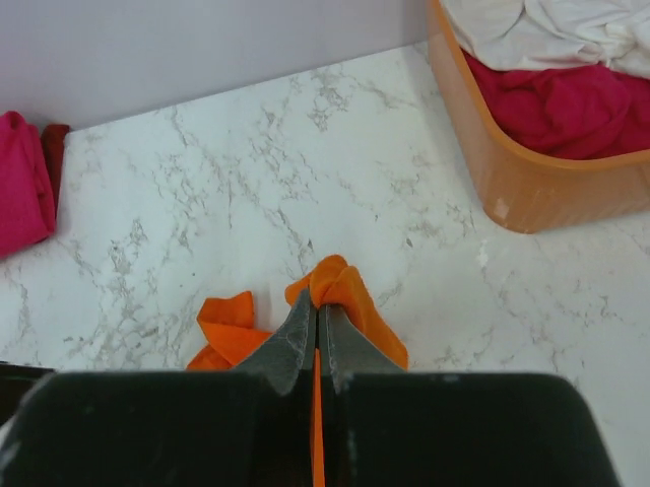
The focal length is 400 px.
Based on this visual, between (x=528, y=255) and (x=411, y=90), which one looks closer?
(x=528, y=255)

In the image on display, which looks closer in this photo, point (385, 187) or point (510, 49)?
point (510, 49)

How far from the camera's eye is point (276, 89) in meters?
0.653

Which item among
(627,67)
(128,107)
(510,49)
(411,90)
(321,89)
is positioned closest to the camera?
(627,67)

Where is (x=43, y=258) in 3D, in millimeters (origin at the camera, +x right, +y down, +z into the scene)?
(-436, 21, 611)

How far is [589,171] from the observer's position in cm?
30.9

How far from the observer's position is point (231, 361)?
450mm

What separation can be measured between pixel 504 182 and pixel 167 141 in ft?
1.730

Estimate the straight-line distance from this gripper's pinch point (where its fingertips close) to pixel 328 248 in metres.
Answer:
0.366

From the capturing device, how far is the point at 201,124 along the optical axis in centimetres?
65.7

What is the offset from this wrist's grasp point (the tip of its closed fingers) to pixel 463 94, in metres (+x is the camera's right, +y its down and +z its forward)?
(0.150, -0.178, 0.266)

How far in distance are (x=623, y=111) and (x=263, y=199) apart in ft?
1.379

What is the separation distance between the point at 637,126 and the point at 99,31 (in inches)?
26.41

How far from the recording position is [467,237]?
0.481 meters

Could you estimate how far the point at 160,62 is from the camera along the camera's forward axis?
0.615 meters

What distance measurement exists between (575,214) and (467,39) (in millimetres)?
236

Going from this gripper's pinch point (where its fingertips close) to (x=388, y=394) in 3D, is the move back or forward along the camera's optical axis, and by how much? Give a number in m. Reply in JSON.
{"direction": "back", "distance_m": 0.116}

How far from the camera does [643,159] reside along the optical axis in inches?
11.95

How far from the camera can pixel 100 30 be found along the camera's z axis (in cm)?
55.8

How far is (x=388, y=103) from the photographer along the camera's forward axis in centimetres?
59.2

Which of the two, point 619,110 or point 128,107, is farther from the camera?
point 128,107

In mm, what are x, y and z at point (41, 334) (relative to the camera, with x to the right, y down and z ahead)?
(-398, 127, 554)

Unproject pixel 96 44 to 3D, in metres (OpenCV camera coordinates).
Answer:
(-0.331, -0.294, 0.575)

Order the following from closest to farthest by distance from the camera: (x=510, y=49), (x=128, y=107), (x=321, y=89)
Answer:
1. (x=510, y=49)
2. (x=321, y=89)
3. (x=128, y=107)

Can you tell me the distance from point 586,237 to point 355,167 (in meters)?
0.294

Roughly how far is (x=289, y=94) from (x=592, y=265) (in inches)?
19.22

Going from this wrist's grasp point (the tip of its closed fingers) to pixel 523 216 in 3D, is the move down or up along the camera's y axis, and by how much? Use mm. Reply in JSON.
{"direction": "up", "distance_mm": 51}
